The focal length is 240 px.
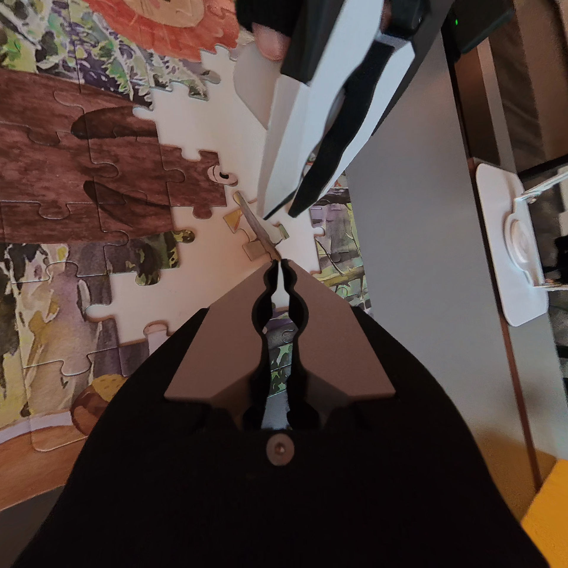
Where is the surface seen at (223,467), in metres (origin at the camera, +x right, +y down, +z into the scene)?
(-0.012, 0.037, 0.048)

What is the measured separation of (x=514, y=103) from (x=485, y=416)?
4.20 m

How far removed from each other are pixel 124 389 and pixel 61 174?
105 mm

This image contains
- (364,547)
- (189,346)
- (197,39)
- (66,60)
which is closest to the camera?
(364,547)

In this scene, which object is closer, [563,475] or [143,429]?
[143,429]

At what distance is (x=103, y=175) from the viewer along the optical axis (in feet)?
0.38

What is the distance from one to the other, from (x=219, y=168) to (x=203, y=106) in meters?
0.04

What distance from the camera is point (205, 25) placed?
152mm

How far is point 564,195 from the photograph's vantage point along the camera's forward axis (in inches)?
112.15

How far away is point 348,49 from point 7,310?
167mm

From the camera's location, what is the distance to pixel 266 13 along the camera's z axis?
93 mm

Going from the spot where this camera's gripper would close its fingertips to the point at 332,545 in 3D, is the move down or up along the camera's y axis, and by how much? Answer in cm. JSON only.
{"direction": "down", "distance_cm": 5.6}

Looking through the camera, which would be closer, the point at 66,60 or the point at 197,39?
the point at 66,60

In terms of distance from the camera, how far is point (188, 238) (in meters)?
0.13

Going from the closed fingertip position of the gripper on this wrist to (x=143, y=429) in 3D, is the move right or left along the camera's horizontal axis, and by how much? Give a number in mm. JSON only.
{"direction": "left", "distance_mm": 32}

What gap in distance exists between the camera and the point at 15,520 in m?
0.09

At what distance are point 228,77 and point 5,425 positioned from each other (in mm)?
212

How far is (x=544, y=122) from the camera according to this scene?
316.5 cm

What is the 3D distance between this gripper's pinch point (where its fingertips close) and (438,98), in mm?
330

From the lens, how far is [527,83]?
3125 mm

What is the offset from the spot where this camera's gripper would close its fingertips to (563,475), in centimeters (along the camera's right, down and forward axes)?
(35.5, 25.5, 14.9)

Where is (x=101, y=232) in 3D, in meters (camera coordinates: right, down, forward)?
(-0.086, -0.024, 0.112)

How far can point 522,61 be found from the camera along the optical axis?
3154 mm

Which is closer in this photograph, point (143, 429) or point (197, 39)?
point (143, 429)

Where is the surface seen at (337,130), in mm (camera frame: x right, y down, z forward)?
(30, -87, 135)

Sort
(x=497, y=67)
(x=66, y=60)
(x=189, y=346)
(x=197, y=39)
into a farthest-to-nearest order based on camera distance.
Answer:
(x=497, y=67)
(x=197, y=39)
(x=66, y=60)
(x=189, y=346)

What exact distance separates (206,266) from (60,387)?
0.264 feet
